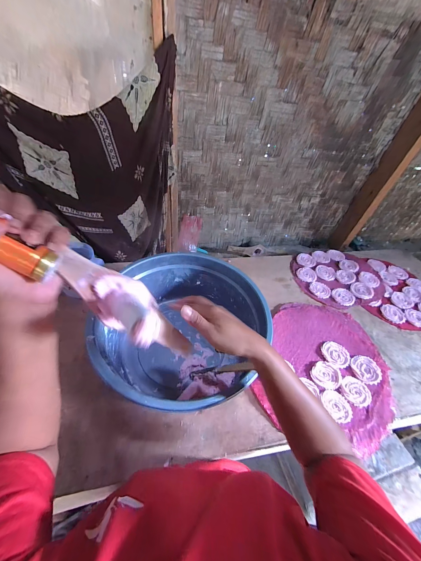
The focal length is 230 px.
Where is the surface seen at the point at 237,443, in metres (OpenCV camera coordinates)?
(0.061, 0.365, 0.508)

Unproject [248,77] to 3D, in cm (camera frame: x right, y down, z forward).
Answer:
(10.9, -58.9, 65.7)

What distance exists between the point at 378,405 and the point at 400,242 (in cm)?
108.2

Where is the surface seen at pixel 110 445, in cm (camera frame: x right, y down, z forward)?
(-21.3, 35.1, 48.1)

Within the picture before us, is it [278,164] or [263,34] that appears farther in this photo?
[278,164]

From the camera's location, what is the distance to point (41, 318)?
0.259 metres

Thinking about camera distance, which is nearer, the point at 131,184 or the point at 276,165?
the point at 131,184

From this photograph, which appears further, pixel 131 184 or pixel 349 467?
pixel 131 184

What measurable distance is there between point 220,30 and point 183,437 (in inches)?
39.09

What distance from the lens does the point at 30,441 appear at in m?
0.281

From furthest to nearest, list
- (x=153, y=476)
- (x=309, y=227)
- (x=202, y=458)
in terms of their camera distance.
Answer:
(x=309, y=227) > (x=202, y=458) > (x=153, y=476)

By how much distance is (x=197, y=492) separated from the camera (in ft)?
0.985

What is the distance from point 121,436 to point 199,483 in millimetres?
254

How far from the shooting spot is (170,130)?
0.620 m

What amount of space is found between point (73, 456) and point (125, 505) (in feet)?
0.944

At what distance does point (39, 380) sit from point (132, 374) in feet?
1.062

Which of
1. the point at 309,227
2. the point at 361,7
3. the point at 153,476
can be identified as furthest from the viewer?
the point at 309,227

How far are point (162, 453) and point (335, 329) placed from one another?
24.03 inches

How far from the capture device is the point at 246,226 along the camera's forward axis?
107.2cm

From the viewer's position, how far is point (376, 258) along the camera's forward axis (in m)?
1.049

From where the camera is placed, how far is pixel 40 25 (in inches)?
19.44

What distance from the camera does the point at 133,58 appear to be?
1.838 ft

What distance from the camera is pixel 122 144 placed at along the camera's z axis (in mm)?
617
